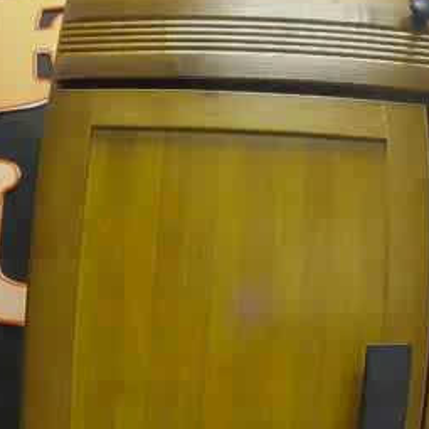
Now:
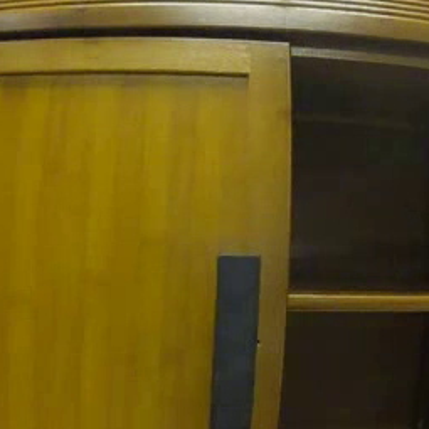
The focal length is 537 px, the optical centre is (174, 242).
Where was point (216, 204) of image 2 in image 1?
[352, 282]
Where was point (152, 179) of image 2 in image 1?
[284, 253]
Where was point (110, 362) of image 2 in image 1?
out of view
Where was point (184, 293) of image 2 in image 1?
[316, 380]
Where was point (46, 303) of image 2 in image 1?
[159, 391]
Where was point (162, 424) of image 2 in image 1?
out of view
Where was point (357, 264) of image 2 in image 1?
out of view
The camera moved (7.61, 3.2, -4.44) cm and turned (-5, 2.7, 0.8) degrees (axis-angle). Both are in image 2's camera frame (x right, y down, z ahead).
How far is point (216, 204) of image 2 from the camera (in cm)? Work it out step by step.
In image 1: (352, 282)
Lens distortion: too large to triangulate
Depth: about 41.2 cm
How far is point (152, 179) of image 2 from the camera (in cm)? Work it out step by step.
In image 1: (284, 253)
Lens distortion: too large to triangulate
Depth: about 41.4 cm
